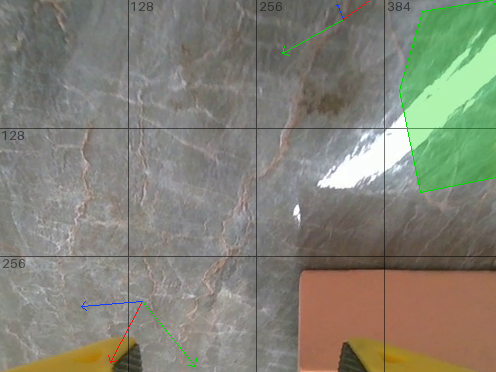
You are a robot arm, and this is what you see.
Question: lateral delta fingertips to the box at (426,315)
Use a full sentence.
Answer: The lateral move that lines the hand up with the box at (426,315) is 60 mm to the right.

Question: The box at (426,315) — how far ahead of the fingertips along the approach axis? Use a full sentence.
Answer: The axial distance from the jaws to the box at (426,315) is 29 mm.

